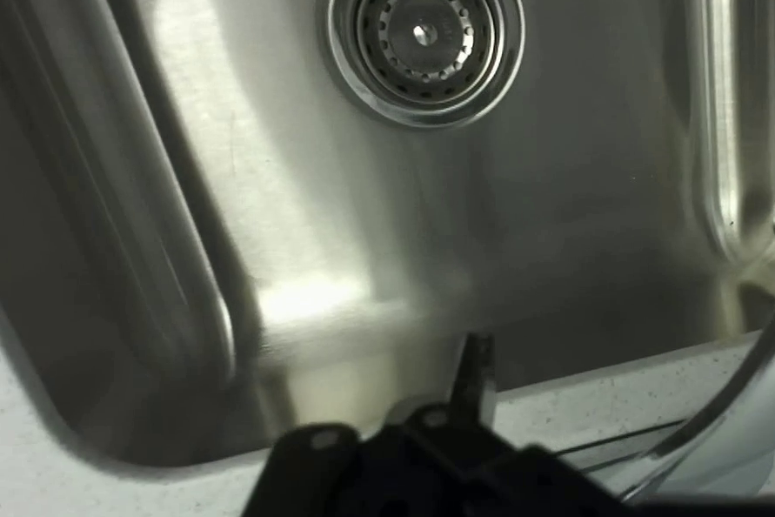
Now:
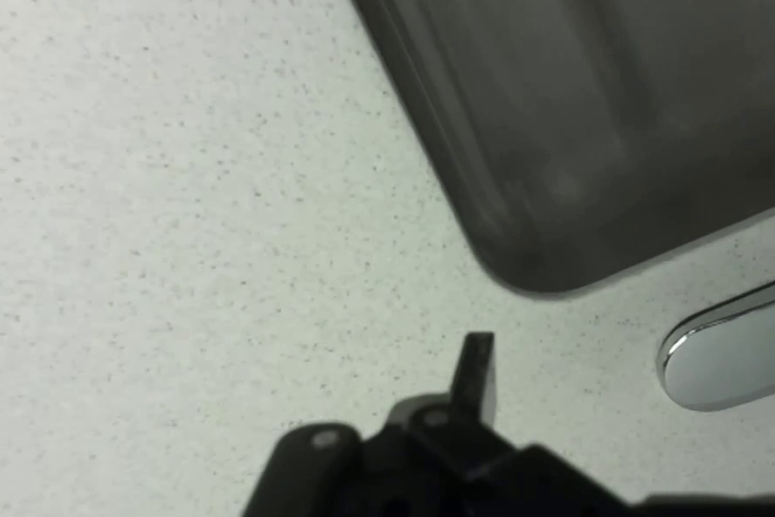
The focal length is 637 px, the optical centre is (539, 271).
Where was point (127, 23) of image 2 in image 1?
out of view
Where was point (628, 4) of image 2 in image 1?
[371, 148]
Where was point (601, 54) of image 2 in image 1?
[336, 190]
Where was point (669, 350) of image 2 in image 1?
out of view
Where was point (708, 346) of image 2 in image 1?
out of view
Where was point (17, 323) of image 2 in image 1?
out of view
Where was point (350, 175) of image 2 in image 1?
out of view
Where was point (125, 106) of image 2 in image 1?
out of view
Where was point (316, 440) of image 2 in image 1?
on the gripper
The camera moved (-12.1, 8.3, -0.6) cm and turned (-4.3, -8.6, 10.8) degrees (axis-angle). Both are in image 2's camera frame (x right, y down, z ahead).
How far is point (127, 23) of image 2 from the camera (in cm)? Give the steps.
Match in image 1: out of view, so can't triangulate
Estimated depth ≈ 24.6 cm
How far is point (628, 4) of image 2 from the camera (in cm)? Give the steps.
Match in image 1: (371, 148)
Lens distortion: small
With the camera's turn undone = (371, 148) rotated by (4.3, 8.6, -10.8) degrees = (444, 127)
Shift in x = 444 - 628 = -184 px
Pixels from centre = 444 - 539 = -95 px
Depth = (focal length * move right - pixels from centre * move ahead) / shift = (637 * (-12.1) - (-95) * (-0.6)) / (-184) = (-7707.7 - 57) / (-184) = -7764.7 / (-184) = 42.2 cm
